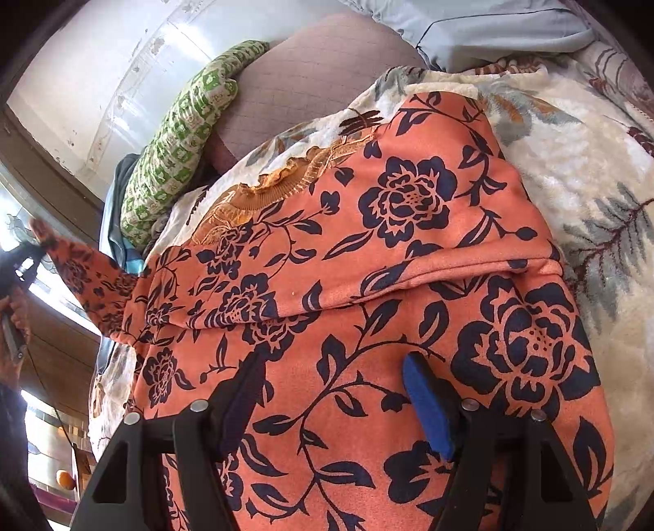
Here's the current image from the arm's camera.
Q1. What is the distance between the camera and point 469,366 (cm)?
A1. 9 cm

Q2. What is the distance between the camera and point 131,268 (cm)?
A2. 51 cm

Q3. What is the distance between the camera and point 320,217 (cm)?
A3. 19 cm

Q4. What is the distance between the camera and point 228,246 (cm)?
A4. 25 cm

Q5. What is the distance between the camera and point 155,402 (cm)?
A5. 21 cm

Q6. What is the distance between the camera and point 319,427 (cm)?
A6. 12 cm

